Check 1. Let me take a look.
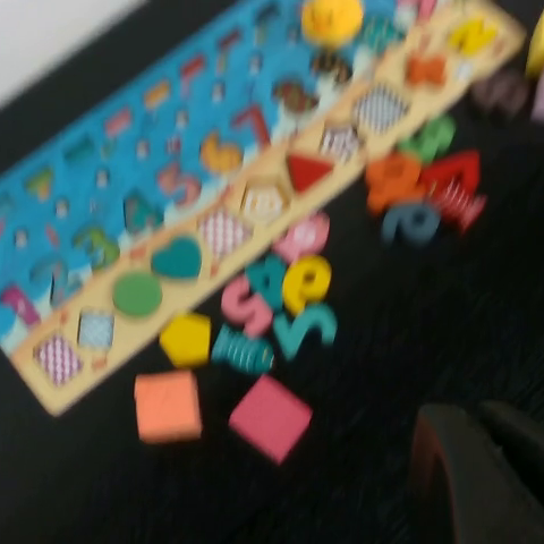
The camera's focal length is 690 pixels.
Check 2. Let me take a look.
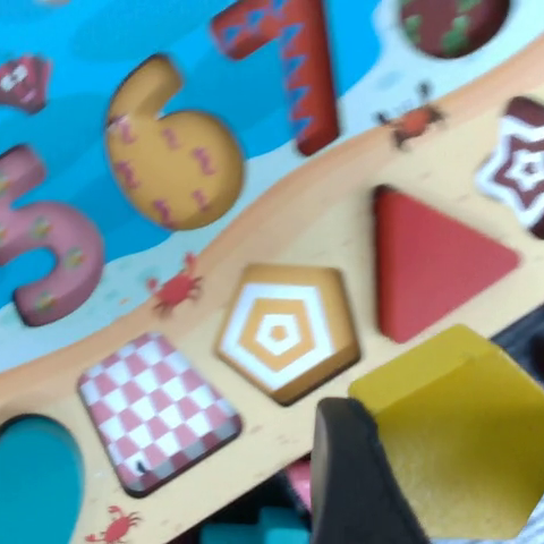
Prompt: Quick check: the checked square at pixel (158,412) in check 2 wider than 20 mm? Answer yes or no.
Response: Yes.

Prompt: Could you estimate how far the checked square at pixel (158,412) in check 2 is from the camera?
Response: Close to 179 mm.

